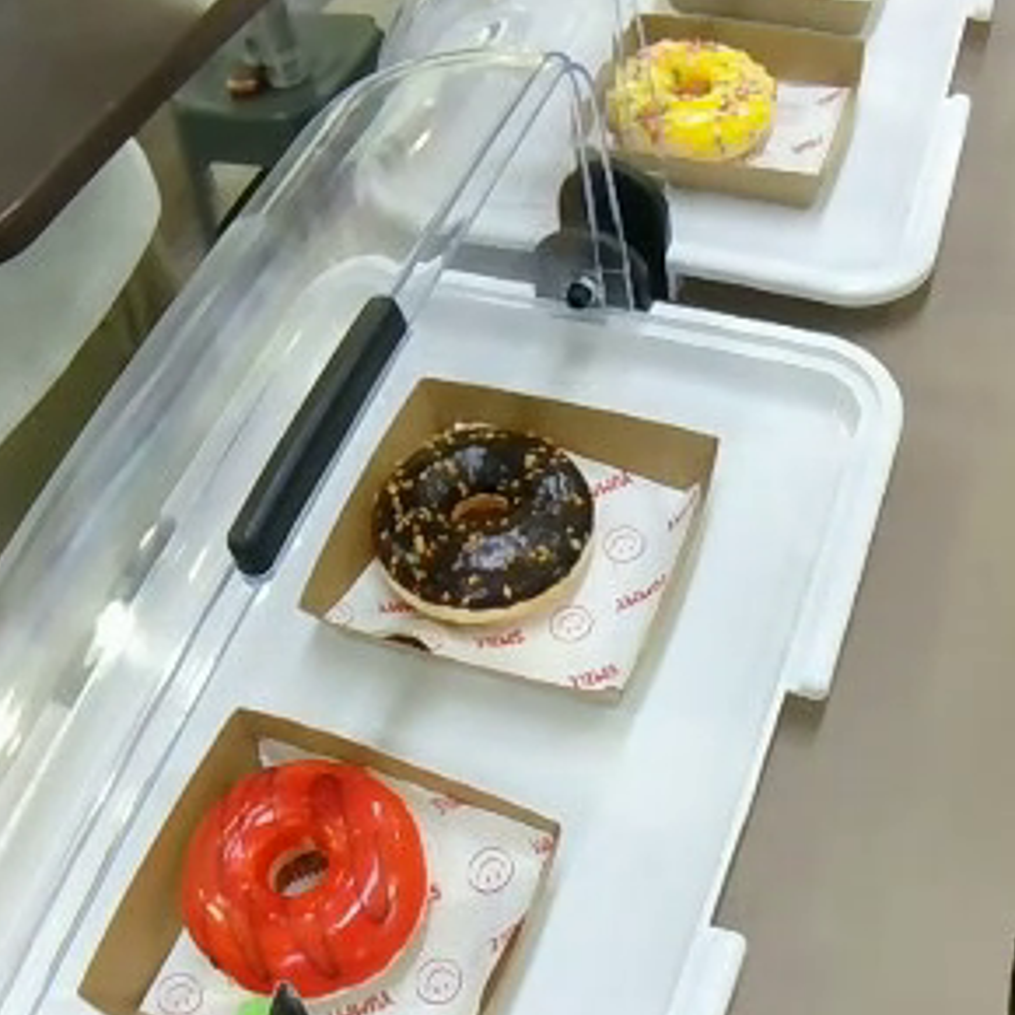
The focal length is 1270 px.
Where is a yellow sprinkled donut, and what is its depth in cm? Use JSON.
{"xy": [698, 99], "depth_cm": 65.4}
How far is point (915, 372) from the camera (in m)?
0.580
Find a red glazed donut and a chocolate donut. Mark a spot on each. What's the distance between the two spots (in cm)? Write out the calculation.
Red glazed donut: pixel (323, 939), depth: about 43.0 cm
Chocolate donut: pixel (488, 509), depth: about 52.7 cm
Offset in the image plane: about 16.7 cm
Depth offset = 52.7 - 43.0 = 9.7 cm
Distance = sqrt(offset in the image plane^2 + depth offset^2) = sqrt(16.7^2 + 9.7^2) = 19.3 cm
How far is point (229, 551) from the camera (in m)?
0.330
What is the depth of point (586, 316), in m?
0.589
